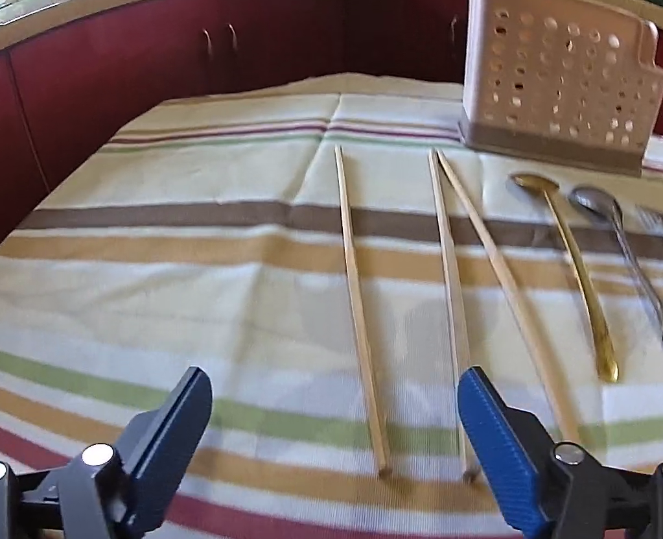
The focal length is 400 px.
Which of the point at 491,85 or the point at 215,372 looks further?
the point at 491,85

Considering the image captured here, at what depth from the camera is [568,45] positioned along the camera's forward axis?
0.22 metres

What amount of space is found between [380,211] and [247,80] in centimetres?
67.7

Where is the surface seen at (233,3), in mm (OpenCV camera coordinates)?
(-195, -526, 647)

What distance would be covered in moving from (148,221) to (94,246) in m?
0.04

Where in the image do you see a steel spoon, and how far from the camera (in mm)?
(650, 294), 171 mm

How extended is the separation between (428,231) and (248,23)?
0.72m

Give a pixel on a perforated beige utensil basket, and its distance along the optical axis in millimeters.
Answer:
(557,74), 243 millimeters

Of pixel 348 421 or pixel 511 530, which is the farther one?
pixel 348 421

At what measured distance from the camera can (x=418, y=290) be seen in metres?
0.19

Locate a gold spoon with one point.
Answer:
(577,275)

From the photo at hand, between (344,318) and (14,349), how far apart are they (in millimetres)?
179

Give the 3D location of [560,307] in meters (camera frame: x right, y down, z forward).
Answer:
(0.114, 0.019, 0.174)

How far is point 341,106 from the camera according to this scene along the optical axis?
0.38 meters

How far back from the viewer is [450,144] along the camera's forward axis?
0.31m

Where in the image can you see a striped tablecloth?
(142,275)

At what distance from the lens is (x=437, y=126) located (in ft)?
1.12

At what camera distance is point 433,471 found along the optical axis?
4.80 inches

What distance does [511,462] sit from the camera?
0.07 m

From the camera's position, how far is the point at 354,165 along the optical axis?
0.28m

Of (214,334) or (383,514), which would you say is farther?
(214,334)
